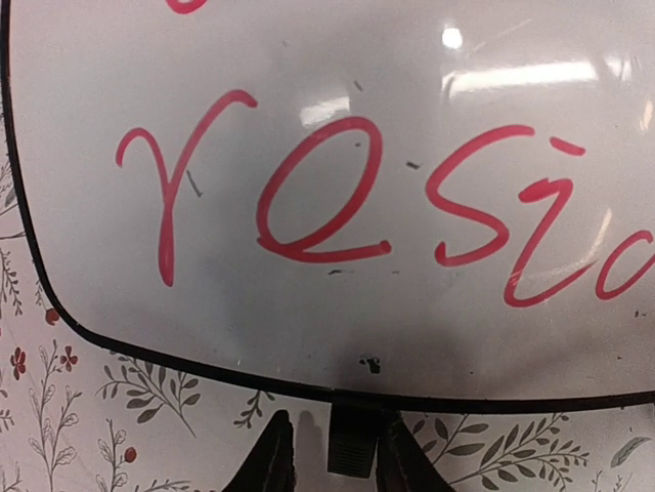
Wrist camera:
Input: Find the distance between the spot at (111, 394) and the camera.
Output: about 122mm
Input: Find the distance between the spot at (430, 227) and the camera.
Output: about 69mm
Input: Find the distance between the spot at (398, 159) and the camera.
Output: about 65mm
